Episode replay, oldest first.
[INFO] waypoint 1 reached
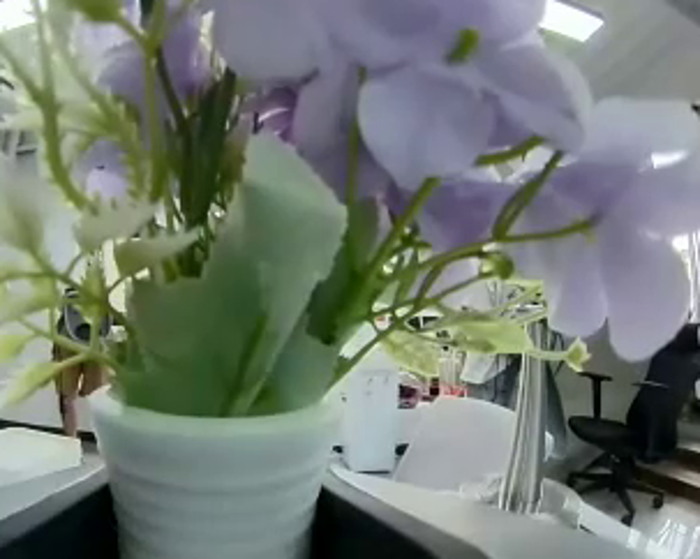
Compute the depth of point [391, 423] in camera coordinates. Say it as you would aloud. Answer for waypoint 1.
Eight feet.

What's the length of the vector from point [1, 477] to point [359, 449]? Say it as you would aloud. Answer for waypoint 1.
Eight feet.

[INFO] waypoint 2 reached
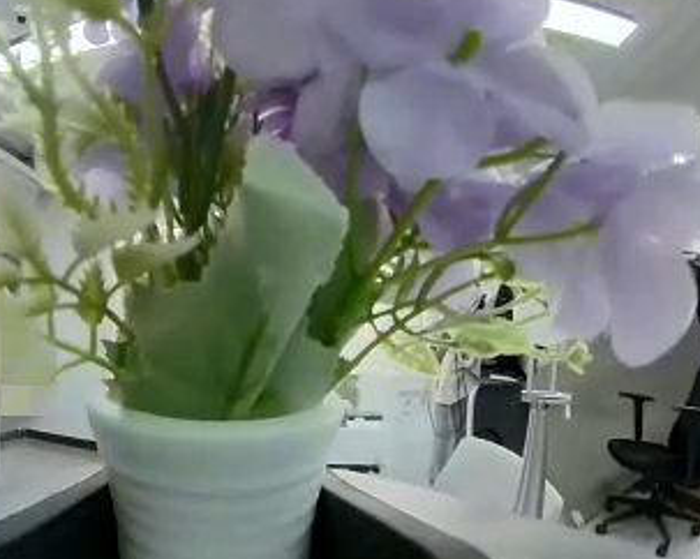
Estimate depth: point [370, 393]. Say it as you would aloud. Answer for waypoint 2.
Ten feet.

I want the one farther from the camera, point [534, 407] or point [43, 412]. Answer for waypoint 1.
Point [43, 412].

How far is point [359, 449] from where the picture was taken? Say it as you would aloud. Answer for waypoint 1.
Eight feet.

